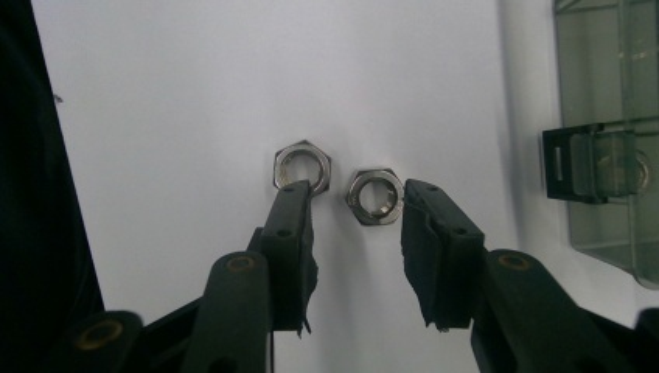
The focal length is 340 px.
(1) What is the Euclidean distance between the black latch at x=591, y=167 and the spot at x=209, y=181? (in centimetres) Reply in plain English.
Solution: The actual distance between the black latch at x=591, y=167 and the spot at x=209, y=181 is close to 13.5 cm.
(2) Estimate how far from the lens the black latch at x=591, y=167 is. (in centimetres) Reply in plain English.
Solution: The range from the camera to the black latch at x=591, y=167 is 11.0 cm.
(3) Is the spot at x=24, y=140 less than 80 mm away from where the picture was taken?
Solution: No
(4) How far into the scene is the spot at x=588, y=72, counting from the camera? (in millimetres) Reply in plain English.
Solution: From the lens, the spot at x=588, y=72 is about 132 mm away.
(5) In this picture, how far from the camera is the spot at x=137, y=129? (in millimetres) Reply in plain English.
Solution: In camera coordinates, the spot at x=137, y=129 has a depth of 130 mm.
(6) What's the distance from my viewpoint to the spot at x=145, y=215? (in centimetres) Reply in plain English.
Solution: From where the picture was taken, the spot at x=145, y=215 is about 13.4 cm away.
